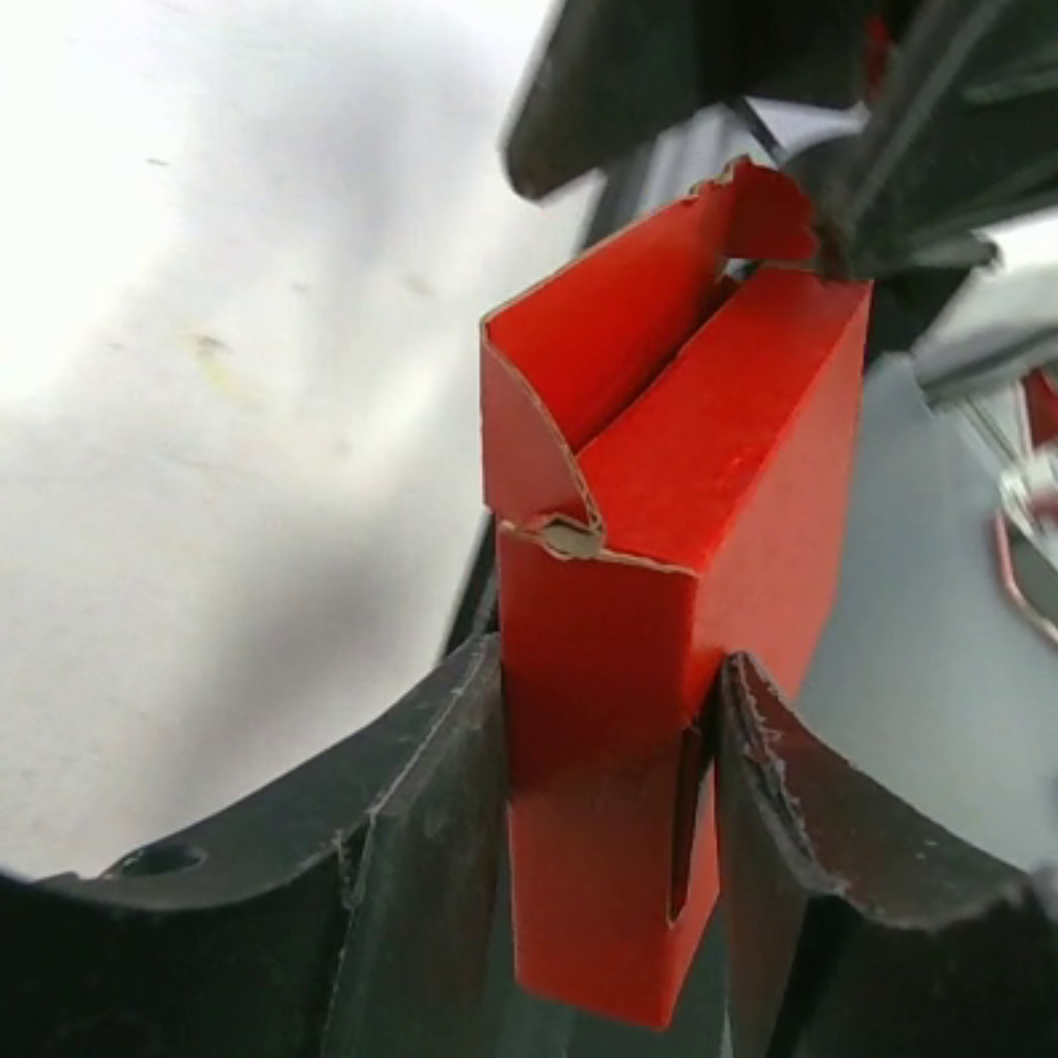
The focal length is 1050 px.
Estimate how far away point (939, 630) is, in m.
0.648
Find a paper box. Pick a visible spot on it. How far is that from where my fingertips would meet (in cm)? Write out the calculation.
Where the fingertips would meet: pixel (609, 668), depth ≈ 14.9 cm
Paper box: pixel (670, 414), depth ≈ 15.9 cm
Forward = object depth − fingertip depth = 15.9 − 14.9 = 1.0 cm
Right of the fingertips ≈ 0.9 cm
Down from the fingertips ≈ -3.7 cm
Distance = √(forward² + right² + down²) = √(1.0² + 0.9² + (-3.7)²) = 3.9 cm
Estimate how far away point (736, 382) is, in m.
0.171
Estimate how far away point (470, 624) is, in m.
0.343
